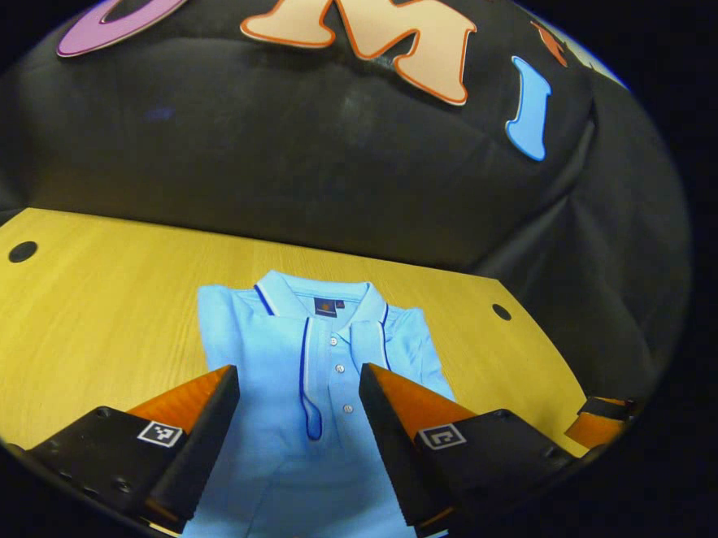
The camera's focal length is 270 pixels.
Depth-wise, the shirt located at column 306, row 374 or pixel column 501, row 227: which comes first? shirt located at column 306, row 374
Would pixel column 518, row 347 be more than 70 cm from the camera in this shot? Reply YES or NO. NO
